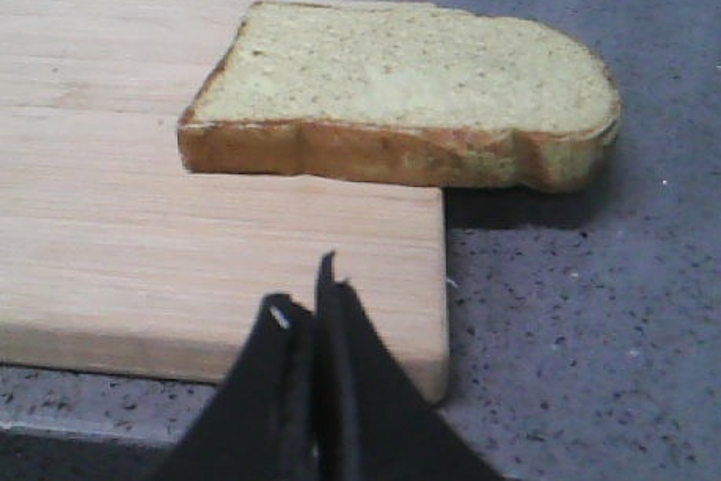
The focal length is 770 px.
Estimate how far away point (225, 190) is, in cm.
24.5
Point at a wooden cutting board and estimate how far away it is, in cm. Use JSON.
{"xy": [3, 209], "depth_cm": 23.6}
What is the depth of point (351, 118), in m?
0.246
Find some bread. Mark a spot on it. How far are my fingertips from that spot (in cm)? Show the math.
Where the fingertips would meet: pixel (316, 349), depth ≈ 11.7 cm
Bread: pixel (415, 93), depth ≈ 26.4 cm
Ahead = object depth − fingertip depth = 26.4 − 11.7 = 14.7 cm
Right of the fingertips ≈ 3.8 cm
Down from the fingertips ≈ -4.7 cm
Straight-line distance = √(ahead² + right² + down²) = √(14.7² + 3.8² + (-4.7)²) = 15.9 cm
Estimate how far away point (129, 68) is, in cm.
32.5
